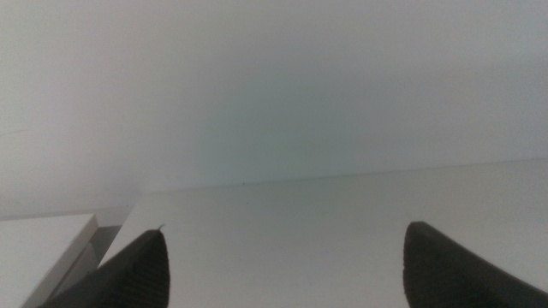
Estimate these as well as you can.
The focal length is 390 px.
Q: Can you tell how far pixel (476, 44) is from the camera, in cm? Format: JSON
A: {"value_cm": 59.7}
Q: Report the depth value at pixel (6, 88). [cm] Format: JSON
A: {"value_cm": 59.1}
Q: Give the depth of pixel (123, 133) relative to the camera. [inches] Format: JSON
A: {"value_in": 24.7}
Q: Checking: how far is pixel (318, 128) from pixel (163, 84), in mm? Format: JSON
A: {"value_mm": 257}
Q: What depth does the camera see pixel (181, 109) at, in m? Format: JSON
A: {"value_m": 0.616}
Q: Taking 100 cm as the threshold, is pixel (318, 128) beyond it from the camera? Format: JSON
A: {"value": false}
